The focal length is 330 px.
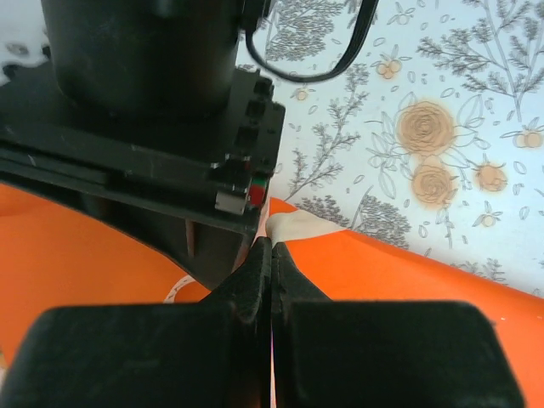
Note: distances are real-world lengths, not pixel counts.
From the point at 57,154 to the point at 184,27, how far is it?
0.175 feet

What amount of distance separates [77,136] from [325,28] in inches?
8.81

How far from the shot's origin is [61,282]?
20.8 cm

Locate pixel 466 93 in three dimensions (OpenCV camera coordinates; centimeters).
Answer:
(14.1, -7.9, 23.6)

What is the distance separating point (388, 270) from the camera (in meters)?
0.197

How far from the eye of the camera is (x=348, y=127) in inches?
9.69

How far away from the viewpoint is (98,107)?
0.310 feet

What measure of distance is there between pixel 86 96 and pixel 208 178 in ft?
0.136

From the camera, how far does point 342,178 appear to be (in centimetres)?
24.3

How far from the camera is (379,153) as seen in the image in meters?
0.241

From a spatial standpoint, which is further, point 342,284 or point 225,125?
point 342,284

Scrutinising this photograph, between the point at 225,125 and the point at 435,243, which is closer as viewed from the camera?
the point at 225,125

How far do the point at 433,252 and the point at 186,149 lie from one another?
198 millimetres

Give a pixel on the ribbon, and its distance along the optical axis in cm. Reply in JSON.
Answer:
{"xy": [299, 228], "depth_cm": 20.4}

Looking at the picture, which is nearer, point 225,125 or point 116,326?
point 116,326

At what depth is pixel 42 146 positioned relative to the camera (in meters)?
0.095

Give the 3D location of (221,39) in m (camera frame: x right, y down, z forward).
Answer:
(-0.013, -0.046, 0.092)

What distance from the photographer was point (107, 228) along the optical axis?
213 mm
